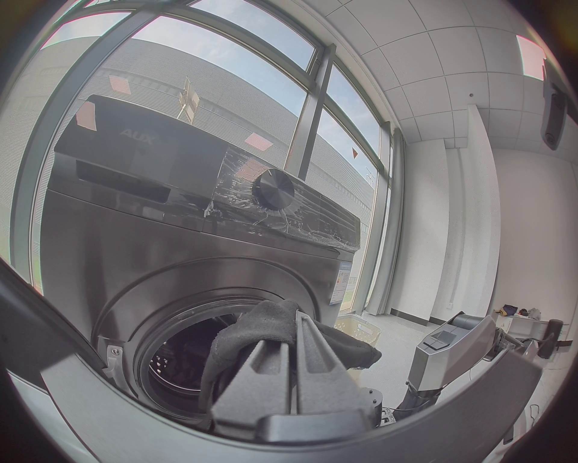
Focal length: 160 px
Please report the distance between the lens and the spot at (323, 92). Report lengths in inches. The spot at (323, 92) sits about 40.6 inches away.
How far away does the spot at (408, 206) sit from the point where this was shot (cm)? 207.4 centimetres.
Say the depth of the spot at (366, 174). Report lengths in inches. It's 69.4 inches away.
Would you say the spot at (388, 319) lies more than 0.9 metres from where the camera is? yes
